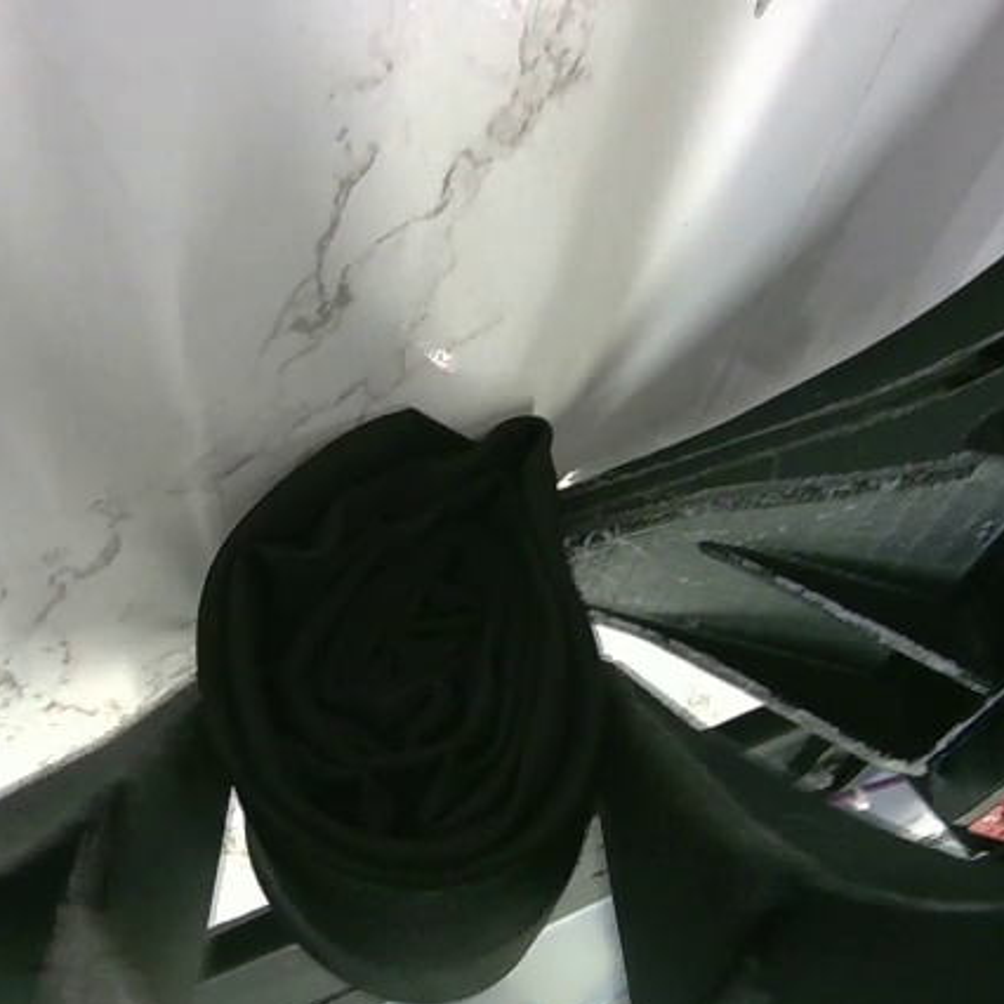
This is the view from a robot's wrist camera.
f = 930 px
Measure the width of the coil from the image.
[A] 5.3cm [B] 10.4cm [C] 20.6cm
A
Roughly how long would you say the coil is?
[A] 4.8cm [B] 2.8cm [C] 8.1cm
C
